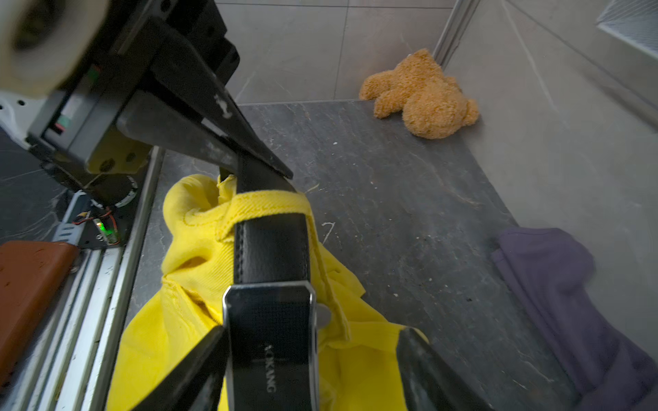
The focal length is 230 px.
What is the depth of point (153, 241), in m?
0.39
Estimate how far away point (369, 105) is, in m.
0.63
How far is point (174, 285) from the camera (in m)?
0.15
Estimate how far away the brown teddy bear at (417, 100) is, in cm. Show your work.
Physical size ≈ 21.2 cm
Endpoints: (390, 70), (449, 135)
Apparent size = √((449 − 390)² + (135 − 70)²) = 88 px
Depth = focal length × physical size ÷ apparent size = 230 × 21.2 ÷ 88 = 55.4 cm
